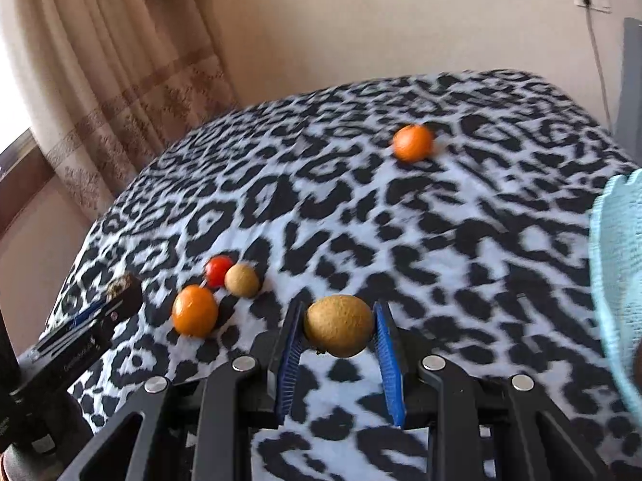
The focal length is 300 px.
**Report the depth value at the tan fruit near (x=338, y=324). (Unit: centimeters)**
Approximately 10.6 cm.

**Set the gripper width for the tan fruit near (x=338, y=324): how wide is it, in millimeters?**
About 27 mm, judging by the image.

